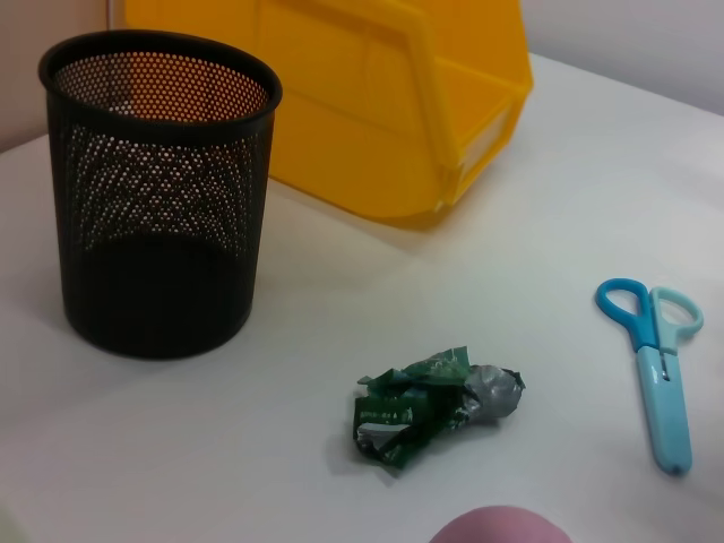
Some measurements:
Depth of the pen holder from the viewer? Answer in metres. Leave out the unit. 0.238
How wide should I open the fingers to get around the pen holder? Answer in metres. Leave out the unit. 0.075
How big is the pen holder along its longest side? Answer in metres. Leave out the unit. 0.130
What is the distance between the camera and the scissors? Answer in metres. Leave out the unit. 0.323
